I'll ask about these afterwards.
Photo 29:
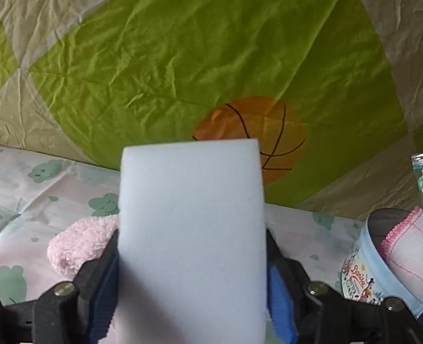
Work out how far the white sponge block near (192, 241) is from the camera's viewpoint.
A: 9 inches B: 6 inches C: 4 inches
C
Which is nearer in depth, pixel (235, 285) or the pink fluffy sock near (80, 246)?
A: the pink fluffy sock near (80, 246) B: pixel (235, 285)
B
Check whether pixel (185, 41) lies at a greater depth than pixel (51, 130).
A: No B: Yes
A
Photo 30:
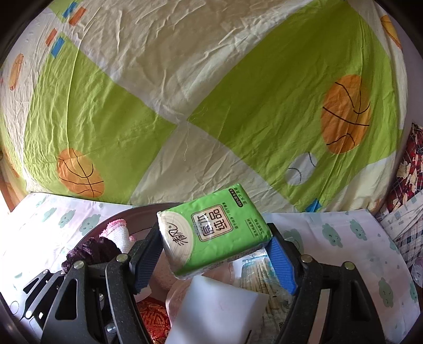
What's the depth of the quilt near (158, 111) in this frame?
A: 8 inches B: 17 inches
A
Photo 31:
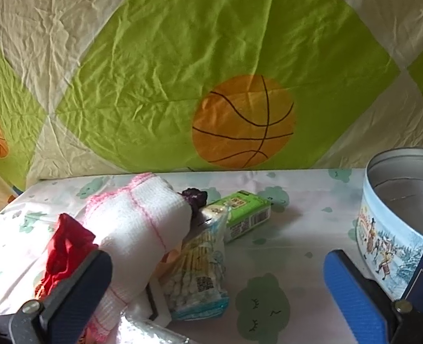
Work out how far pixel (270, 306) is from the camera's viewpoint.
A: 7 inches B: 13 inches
A
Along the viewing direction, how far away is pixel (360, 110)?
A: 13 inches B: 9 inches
A
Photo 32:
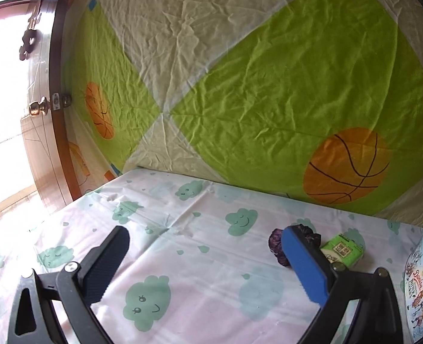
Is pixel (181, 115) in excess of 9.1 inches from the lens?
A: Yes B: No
A
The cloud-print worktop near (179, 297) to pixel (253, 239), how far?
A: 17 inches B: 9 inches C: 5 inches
C
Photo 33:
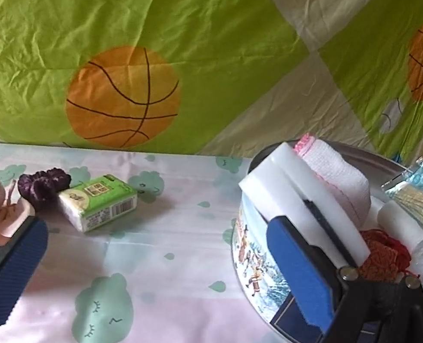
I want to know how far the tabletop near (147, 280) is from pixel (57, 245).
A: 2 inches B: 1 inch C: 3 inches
C
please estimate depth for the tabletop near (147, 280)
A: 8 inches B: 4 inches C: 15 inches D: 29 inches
A
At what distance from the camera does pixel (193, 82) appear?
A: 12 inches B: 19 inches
A
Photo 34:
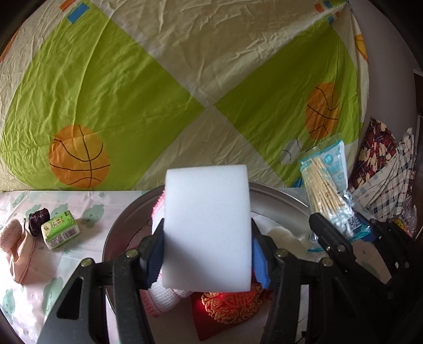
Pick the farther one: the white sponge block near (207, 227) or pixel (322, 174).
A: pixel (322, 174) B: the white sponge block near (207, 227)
A
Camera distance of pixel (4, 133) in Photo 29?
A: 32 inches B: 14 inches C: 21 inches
B
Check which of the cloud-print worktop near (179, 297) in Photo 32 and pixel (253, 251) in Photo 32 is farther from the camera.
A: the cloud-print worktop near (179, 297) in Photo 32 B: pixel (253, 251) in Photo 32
B
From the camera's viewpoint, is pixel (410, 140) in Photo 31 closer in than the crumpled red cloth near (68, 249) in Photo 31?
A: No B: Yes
A
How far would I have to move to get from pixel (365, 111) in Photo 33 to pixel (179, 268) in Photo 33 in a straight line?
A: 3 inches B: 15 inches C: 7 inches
B
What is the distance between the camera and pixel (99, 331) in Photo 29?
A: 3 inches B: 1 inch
A
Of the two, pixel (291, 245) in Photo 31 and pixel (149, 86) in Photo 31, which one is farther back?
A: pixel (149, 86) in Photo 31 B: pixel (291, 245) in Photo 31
A
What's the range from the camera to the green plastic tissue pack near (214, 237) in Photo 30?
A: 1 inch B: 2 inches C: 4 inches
C
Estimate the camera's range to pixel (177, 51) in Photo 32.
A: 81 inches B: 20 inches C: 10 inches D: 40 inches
C
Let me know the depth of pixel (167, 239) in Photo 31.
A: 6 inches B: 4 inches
A
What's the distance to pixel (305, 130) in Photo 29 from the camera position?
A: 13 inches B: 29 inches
A
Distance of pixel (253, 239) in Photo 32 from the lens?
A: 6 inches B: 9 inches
B
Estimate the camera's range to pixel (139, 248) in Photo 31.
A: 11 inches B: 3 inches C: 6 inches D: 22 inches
C
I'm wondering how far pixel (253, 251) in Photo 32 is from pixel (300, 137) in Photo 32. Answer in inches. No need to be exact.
6 inches
